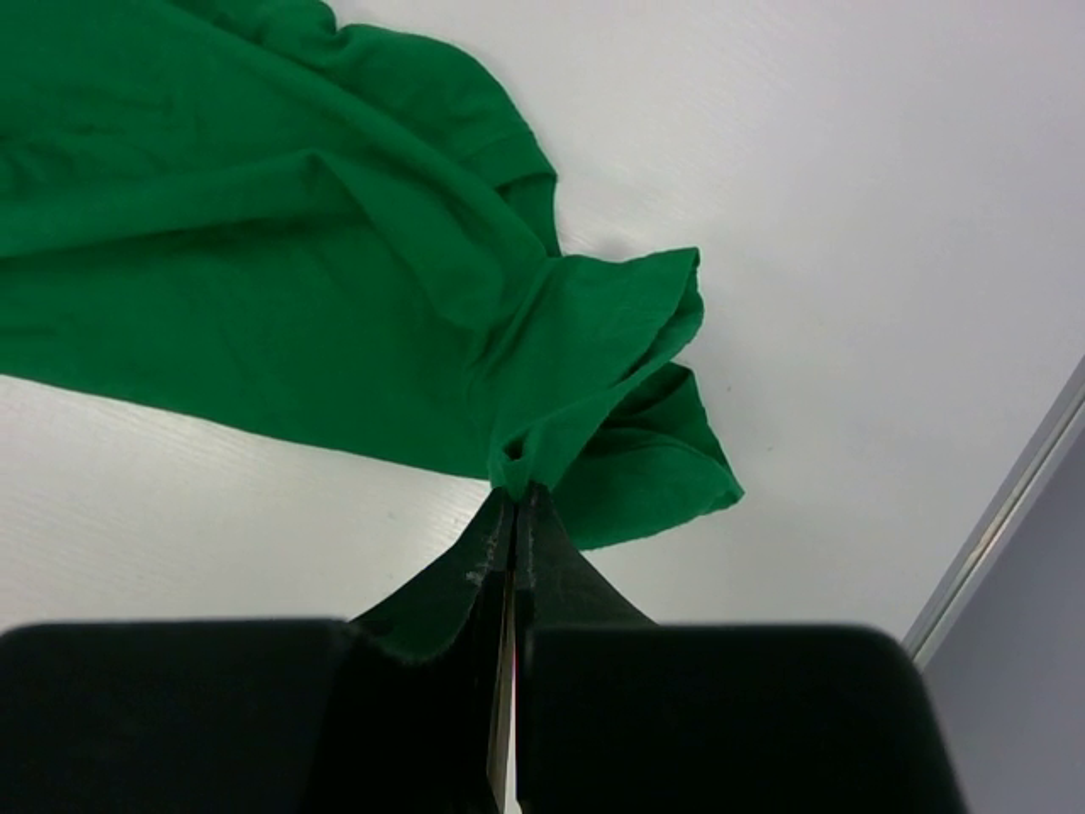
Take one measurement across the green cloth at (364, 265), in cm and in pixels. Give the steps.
Real span ≈ 19.5 cm
Endpoints: (312, 442), (432, 41)
Apparent span = √((432 − 312)² + (442 − 41)²) = 419 px
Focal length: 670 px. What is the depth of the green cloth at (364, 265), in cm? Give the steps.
Depth = focal length × real span / apparent span = 670 × 19.5 / 419 = 31.2 cm
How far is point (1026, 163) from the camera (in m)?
0.346
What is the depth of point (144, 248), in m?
0.302
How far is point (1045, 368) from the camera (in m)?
0.374
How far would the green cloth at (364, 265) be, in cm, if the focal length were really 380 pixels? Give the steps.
Depth = focal length × real span / apparent span = 380 × 19.5 / 419 = 17.7 cm
